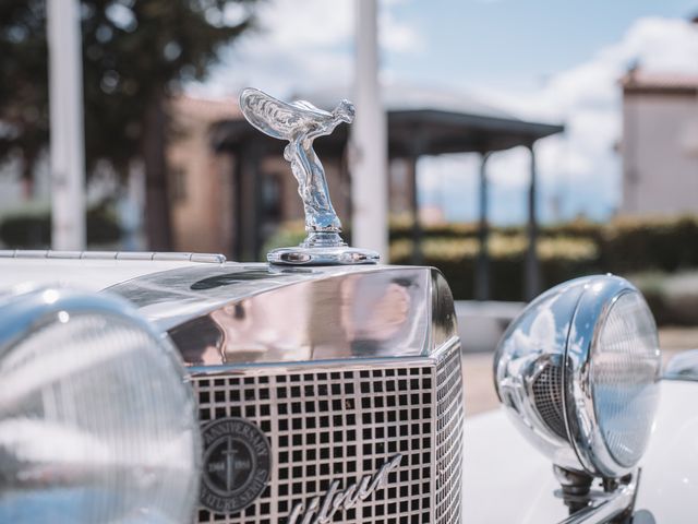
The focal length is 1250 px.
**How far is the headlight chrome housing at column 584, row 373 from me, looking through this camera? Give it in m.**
~1.206 metres

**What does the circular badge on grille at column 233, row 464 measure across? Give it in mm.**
~73 millimetres

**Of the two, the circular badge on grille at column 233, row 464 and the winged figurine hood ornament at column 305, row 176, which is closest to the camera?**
the circular badge on grille

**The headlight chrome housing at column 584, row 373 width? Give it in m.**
~0.195 metres

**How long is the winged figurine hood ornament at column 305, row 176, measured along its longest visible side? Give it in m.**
~0.154 metres

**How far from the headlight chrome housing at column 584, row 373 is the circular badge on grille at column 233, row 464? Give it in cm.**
~40.4 centimetres

